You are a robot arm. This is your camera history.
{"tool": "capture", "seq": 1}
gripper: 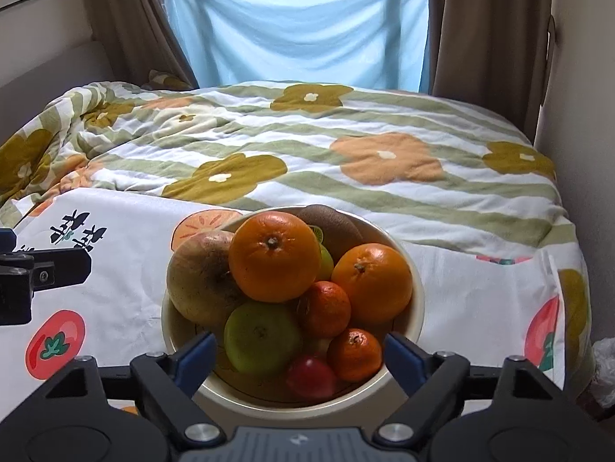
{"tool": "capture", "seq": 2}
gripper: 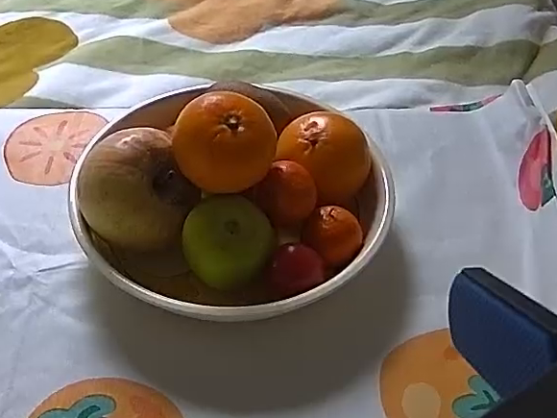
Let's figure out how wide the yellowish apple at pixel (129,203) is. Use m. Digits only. 0.06
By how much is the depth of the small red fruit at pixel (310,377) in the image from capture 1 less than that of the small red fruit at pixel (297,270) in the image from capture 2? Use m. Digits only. 0.19
